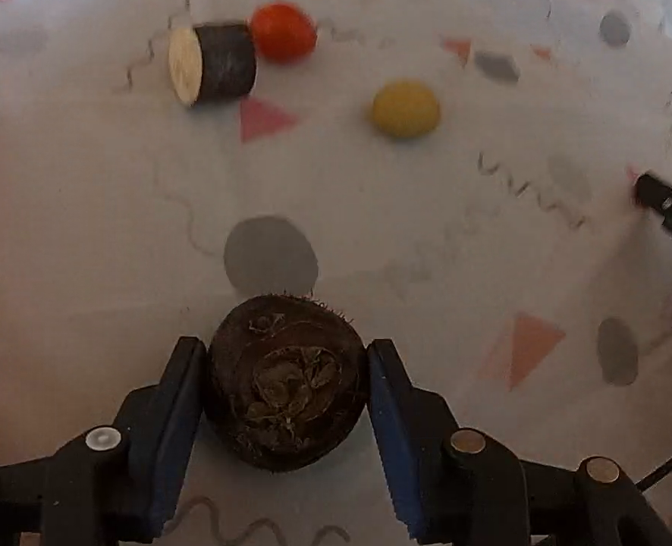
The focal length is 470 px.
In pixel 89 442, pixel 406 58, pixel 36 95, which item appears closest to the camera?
pixel 89 442

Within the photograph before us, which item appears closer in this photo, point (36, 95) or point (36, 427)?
point (36, 427)

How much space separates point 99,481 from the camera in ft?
0.203

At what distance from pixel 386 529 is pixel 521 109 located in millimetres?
213

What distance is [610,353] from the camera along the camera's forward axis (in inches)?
6.71

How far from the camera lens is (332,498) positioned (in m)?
0.118

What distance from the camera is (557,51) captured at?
28.4cm

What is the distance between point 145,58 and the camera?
0.560 ft

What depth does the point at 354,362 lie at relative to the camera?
108 mm

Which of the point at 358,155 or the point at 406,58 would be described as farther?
the point at 406,58

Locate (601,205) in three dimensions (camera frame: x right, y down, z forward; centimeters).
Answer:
(14.0, -3.2, 21.5)

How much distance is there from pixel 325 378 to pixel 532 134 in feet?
0.608

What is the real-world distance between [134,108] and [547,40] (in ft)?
0.951

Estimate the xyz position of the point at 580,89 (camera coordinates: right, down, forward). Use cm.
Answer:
(16.9, -11.8, 26.6)

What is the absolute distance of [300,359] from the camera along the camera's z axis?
102mm

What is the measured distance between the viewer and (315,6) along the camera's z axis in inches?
8.77

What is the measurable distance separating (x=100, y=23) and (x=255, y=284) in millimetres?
149

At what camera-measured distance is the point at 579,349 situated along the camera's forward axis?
0.544 feet

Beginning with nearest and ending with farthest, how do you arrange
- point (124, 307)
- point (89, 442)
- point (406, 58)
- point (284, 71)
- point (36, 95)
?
point (89, 442) → point (124, 307) → point (36, 95) → point (284, 71) → point (406, 58)

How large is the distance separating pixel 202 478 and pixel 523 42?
0.311 metres

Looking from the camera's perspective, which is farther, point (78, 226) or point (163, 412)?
point (78, 226)

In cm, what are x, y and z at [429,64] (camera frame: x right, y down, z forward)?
(5.1, -10.8, 22.4)

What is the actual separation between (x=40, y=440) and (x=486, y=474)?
0.107 meters
